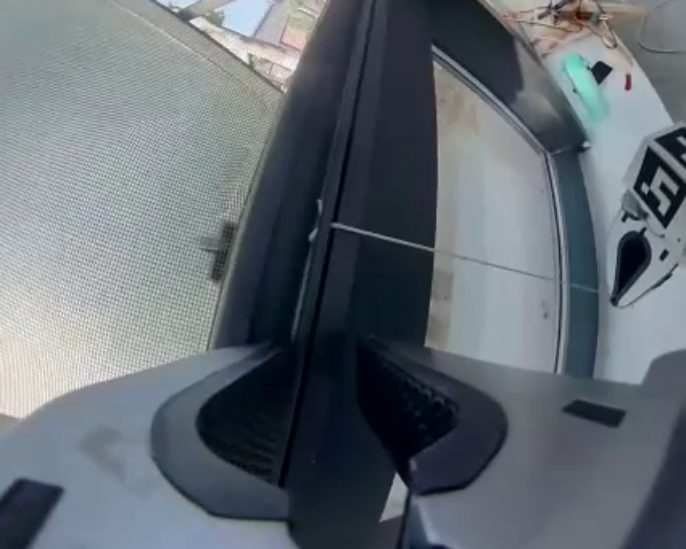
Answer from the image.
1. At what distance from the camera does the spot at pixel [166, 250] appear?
It's roughly 34.8cm from the lens.
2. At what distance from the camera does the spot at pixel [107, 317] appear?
It's roughly 28.5cm from the lens.
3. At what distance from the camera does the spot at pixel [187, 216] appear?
It's roughly 36.7cm from the lens.
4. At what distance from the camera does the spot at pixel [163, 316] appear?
It's roughly 35.4cm from the lens.
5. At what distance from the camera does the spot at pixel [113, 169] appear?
It's roughly 26.1cm from the lens.
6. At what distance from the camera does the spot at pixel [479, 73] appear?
It's roughly 31.4cm from the lens.
